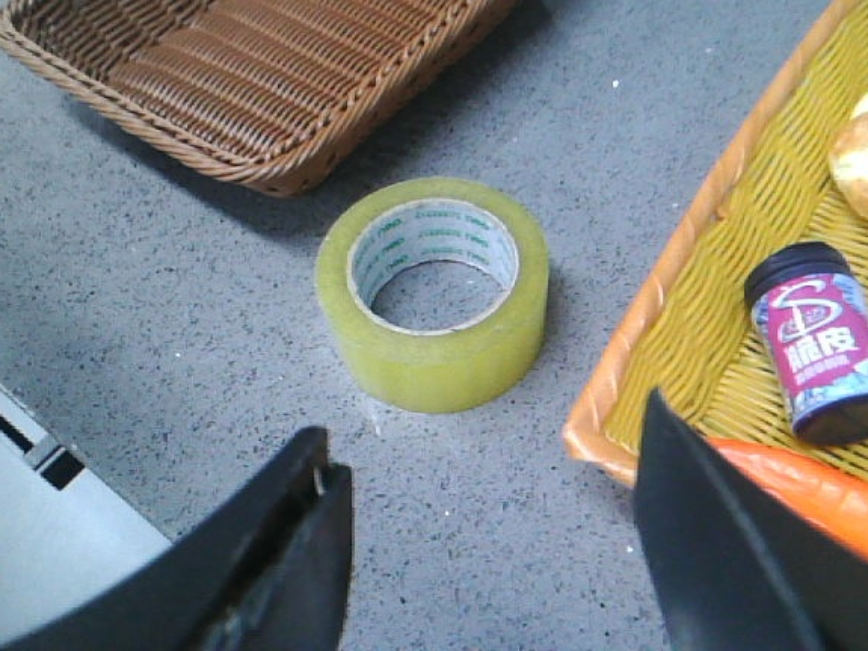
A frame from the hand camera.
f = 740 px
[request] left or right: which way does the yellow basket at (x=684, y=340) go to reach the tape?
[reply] left
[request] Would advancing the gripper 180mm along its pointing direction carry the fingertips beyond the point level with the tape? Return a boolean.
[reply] false
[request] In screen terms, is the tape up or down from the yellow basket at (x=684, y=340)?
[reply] up
